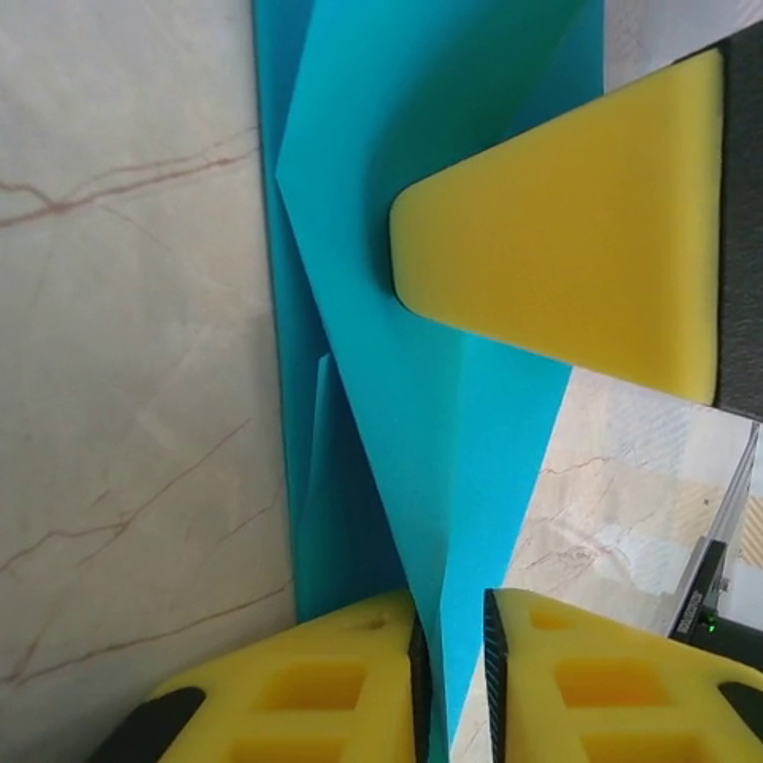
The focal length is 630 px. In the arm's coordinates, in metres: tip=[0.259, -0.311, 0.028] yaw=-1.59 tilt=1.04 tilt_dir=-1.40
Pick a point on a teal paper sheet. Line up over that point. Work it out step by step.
Teal paper sheet: at (409, 88)
Going straight down, the gripper lands at: (392, 595)
Error right in the picture ≈ 0.007 m
Error up in the picture ≈ 0.074 m
Picture right, in the arm's axes = (cos(yaw), sin(yaw)) = (cos(-1.59), sin(-1.59)) = (-0.019, -1.000)
Picture up, in the arm's axes = (-sin(yaw), cos(yaw)) = (1.000, -0.019)
Move = error right × picture right + error up × picture up = 0.007 × (-0.019, -1.000) + 0.074 × (1.000, -0.019) = (0.074, -0.008) m
Target = tip + move = (0.259, -0.311) + (0.074, -0.008) = (0.333, -0.319) m
Length of the move = √(0.074² + (-0.008)²) = 0.074 m
Lined up before moving (within 0.02 m)? 0.074 ≥ 0.02, so no
